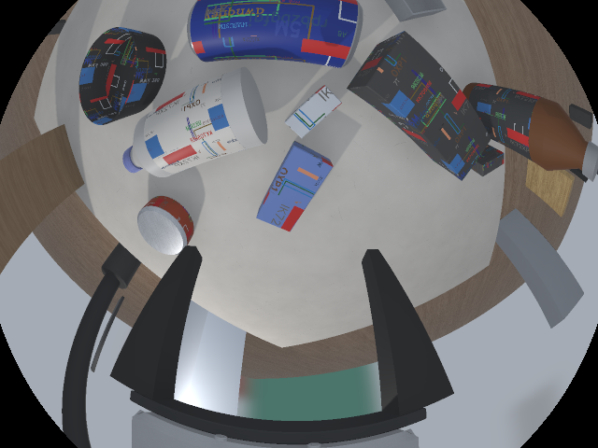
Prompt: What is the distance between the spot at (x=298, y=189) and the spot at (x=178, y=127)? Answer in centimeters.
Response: 12.7

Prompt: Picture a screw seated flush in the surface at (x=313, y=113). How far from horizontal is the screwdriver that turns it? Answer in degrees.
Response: 90

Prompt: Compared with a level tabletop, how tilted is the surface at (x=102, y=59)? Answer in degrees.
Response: 89

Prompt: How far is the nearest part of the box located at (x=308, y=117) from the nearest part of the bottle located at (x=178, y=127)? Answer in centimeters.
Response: 1.8

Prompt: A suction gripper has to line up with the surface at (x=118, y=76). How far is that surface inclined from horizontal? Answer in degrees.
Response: 0

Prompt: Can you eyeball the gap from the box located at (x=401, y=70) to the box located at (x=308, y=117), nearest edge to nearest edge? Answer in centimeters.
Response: 1.6

